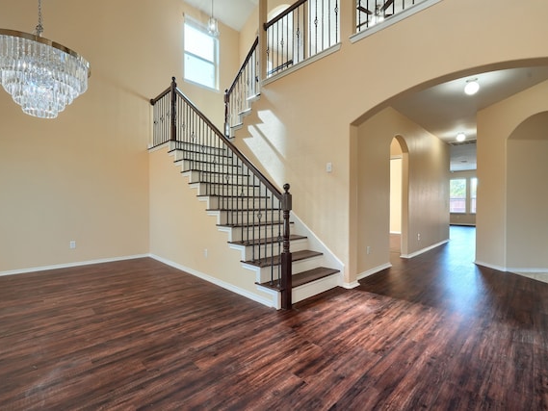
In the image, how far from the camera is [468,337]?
2404 millimetres

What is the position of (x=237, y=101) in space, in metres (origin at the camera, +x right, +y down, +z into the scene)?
(-0.84, -2.37, 6.12)

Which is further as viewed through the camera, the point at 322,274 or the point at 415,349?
the point at 322,274

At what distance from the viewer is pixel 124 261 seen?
5.12m

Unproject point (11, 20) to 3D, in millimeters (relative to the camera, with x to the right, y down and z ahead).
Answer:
(-4053, -2848, 4068)

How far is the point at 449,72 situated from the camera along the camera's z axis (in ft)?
8.96

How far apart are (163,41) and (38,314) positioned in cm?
572

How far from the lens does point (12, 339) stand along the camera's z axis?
225 centimetres

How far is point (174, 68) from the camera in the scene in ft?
20.1

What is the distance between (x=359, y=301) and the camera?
126 inches

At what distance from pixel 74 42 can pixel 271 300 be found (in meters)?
5.49

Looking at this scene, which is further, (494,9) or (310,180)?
(310,180)

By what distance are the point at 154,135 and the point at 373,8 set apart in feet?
17.5

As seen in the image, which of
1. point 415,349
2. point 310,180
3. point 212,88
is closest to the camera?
point 415,349

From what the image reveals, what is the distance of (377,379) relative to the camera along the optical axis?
1.82m

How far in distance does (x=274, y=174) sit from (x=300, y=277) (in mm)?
1989

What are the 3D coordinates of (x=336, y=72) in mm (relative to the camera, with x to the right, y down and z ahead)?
(858, -1833, 3737)

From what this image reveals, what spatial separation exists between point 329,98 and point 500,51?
1.85m

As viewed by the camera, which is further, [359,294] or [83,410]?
[359,294]

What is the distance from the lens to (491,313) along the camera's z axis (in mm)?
2916

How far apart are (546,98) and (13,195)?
804cm

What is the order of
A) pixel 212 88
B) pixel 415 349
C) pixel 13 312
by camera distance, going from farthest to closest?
pixel 212 88
pixel 13 312
pixel 415 349

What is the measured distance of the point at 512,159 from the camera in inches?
180
